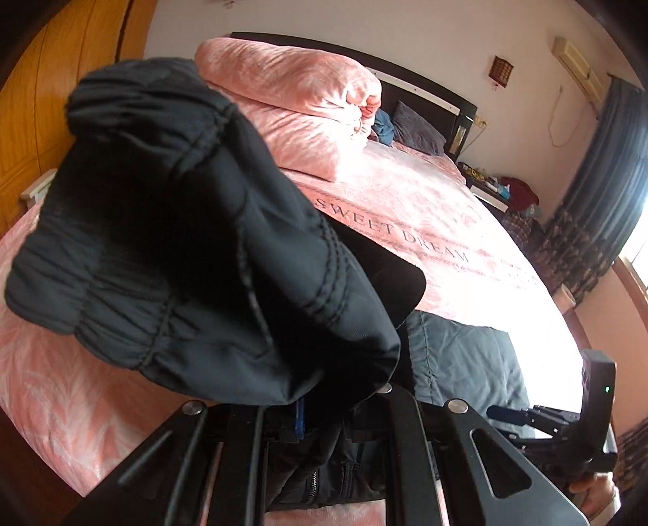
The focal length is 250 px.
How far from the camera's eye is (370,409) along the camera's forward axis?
7.5 centimetres

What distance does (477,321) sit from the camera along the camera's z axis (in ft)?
1.313

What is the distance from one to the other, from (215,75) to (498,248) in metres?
1.085

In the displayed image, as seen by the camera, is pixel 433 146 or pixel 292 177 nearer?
pixel 292 177

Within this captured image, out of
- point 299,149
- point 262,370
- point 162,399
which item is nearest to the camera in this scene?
point 262,370

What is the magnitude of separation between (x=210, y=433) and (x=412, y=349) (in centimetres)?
22.7

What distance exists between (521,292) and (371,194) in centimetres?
52.7

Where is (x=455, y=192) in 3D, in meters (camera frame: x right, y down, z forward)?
(0.618, -0.387, 1.003)

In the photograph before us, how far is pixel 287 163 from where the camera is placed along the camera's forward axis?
60.0cm

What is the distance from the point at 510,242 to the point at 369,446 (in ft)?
3.472

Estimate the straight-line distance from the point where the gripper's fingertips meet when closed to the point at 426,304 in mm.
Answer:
316

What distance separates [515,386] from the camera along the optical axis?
0.255 meters

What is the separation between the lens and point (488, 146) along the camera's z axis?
153.7 cm

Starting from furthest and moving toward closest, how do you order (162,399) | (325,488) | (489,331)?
(489,331), (162,399), (325,488)

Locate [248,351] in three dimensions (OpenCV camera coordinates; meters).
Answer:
(-0.020, 0.021, 0.064)

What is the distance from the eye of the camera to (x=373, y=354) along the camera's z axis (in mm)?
72

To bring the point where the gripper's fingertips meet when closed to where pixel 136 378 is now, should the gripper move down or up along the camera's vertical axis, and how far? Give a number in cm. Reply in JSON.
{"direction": "down", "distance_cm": 6.7}

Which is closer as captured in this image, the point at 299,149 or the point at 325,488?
the point at 325,488

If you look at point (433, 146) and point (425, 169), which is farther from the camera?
point (433, 146)

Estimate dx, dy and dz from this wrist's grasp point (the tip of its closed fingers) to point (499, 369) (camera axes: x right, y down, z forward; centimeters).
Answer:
(24.7, 9.7, 13.5)

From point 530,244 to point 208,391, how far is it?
291.0 cm

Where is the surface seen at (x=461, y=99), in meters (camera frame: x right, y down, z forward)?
(1.053, -1.341, 1.317)

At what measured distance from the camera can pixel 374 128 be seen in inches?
48.40

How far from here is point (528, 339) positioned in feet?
1.342

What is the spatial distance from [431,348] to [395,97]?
180.3cm

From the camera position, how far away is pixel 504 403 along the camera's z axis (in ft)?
0.770

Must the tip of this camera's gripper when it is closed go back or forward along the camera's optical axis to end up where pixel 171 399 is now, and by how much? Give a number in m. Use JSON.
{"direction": "forward", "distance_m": 0.048}
